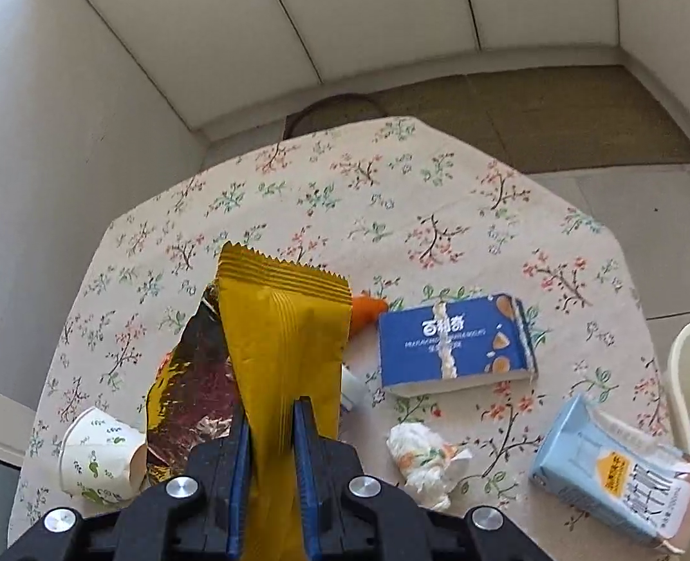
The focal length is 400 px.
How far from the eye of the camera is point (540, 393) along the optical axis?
0.747 feet

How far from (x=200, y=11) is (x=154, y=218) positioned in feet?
1.953

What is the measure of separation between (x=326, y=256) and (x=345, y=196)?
6.8 centimetres

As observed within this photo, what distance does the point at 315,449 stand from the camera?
8.7 cm

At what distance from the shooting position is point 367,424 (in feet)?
0.827

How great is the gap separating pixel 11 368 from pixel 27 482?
9.14 inches

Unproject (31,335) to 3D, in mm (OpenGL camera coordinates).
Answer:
(-491, -80, -481)

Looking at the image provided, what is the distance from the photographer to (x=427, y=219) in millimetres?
337

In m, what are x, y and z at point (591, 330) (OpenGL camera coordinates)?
(0.175, -0.029, -0.238)

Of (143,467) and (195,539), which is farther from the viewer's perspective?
(143,467)

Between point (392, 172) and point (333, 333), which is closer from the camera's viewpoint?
point (333, 333)

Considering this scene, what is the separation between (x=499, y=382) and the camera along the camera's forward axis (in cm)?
24.0

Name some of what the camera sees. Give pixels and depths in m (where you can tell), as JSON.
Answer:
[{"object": "pale blue drink carton", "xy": [616, 475]}, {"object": "small orange scrap", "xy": [368, 311], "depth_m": 0.286}, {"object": "blue biscuit box", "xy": [455, 343], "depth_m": 0.247}, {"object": "floral tabletop", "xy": [474, 198], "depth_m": 0.338}, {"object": "paper cup", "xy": [101, 456], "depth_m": 0.252}, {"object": "yellow snack wrapper", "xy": [281, 340], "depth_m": 0.107}]

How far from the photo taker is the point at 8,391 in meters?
0.418

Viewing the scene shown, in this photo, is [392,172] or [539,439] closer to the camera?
[539,439]

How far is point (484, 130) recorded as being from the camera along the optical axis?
76.0cm

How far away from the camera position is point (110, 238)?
1.628 ft

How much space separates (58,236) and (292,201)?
1.569ft
